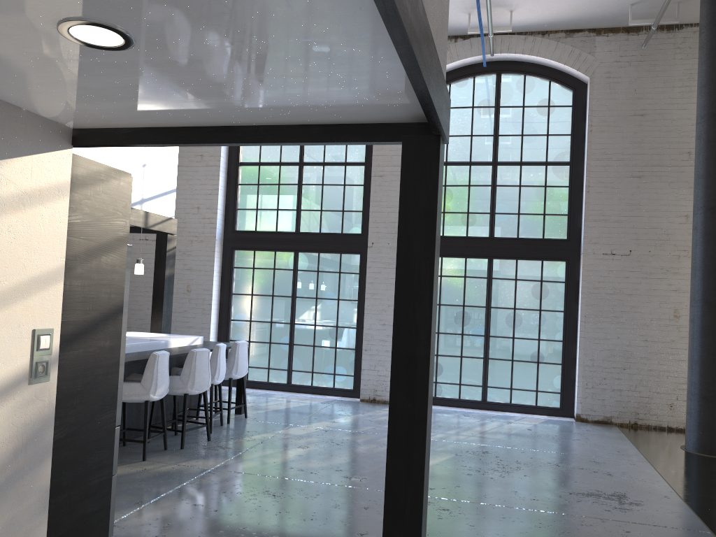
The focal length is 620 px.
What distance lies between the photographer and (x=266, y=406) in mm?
8328

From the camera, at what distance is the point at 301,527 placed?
405cm

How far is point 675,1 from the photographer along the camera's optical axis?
7.73 meters

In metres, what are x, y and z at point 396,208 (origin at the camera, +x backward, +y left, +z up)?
(-9.14, -0.57, 1.02)

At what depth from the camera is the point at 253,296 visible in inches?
393

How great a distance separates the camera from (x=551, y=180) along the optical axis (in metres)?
8.95

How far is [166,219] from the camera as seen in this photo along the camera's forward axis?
7588mm

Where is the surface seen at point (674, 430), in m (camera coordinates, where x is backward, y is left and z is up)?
(-8.13, -4.15, -2.00)

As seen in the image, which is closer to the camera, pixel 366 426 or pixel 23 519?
pixel 23 519

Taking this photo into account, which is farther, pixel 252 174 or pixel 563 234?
pixel 252 174

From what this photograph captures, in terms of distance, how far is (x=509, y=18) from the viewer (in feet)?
27.7

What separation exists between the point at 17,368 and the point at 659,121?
8272 millimetres

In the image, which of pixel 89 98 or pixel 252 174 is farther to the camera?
pixel 252 174

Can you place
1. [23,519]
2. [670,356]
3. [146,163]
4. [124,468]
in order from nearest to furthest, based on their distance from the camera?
[23,519] → [124,468] → [146,163] → [670,356]

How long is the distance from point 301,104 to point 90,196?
1.51 m

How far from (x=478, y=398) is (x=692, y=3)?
5.89 meters

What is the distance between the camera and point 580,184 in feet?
28.9

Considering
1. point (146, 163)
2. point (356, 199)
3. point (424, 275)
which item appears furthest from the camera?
point (356, 199)

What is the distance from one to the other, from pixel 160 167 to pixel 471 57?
4.70m

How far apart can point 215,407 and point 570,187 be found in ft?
18.7

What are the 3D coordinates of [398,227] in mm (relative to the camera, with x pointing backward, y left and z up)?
(-2537, -167, 207)

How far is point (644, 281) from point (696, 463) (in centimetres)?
271

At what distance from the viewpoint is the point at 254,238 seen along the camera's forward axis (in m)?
9.95
